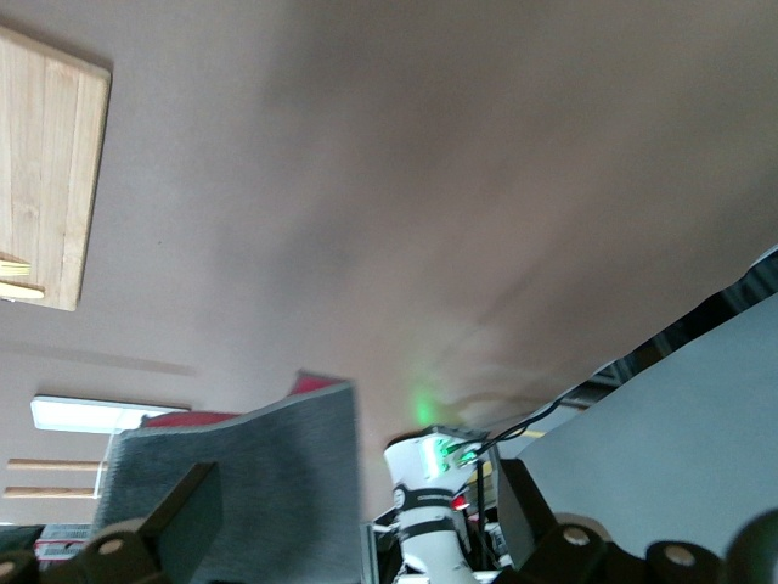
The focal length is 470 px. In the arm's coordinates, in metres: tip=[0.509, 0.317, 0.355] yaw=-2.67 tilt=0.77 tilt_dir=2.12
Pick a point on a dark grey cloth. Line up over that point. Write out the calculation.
Dark grey cloth: at (285, 455)
Where the gripper would land: (339, 38)
Gap right in the picture ≈ -0.035 m
Gap up in the picture ≈ -0.042 m
Picture right, in the arm's axes = (cos(yaw), sin(yaw)) = (cos(-2.67), sin(-2.67)) = (-0.891, -0.454)
Picture up, in the arm's axes = (-sin(yaw), cos(yaw)) = (0.454, -0.891)
Move = gap right · picture right + gap up · picture up = -0.035 · (-0.891, -0.454) + (-0.042) · (0.454, -0.891) = (0.012, 0.053) m
Target = tip + move = (0.509, 0.317) + (0.012, 0.053) = (0.521, 0.370) m
Distance to move = √(0.012² + 0.053²) = 0.054 m
Already lined up (within 0.02 m)? 0.054 ≥ 0.02, so no
